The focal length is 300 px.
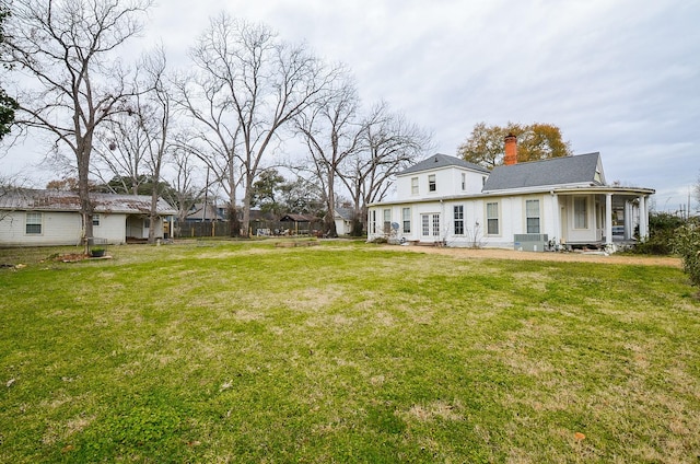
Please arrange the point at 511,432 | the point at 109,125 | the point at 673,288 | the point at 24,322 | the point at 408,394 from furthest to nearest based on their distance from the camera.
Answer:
the point at 109,125 > the point at 673,288 > the point at 24,322 > the point at 408,394 > the point at 511,432

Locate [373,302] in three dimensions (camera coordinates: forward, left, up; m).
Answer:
(5.35, -0.42, -1.25)

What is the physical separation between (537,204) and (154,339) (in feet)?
50.2

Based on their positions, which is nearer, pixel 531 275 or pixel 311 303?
pixel 311 303

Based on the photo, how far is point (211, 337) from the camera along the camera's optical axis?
3916mm

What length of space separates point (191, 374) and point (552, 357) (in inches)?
149

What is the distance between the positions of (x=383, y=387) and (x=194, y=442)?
1.52 m

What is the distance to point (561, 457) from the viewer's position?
1913 millimetres

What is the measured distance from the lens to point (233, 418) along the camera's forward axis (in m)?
2.32

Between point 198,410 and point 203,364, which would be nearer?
point 198,410

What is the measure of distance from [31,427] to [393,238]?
59.1ft

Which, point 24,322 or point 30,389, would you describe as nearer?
point 30,389

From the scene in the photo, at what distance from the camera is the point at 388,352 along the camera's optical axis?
3418 millimetres

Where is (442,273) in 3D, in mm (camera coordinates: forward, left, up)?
(8047, -2473, -1097)

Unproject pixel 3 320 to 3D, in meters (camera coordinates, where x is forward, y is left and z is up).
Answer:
(4.55, 5.24, -1.33)

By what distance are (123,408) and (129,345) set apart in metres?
1.51

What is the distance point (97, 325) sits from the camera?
4344mm

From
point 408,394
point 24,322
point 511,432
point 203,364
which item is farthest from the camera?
point 24,322

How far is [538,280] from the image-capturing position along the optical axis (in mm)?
6930

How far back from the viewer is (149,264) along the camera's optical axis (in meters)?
10.3

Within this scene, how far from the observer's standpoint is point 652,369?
2977 millimetres

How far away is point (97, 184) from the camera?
101 feet

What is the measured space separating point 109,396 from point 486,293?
570cm
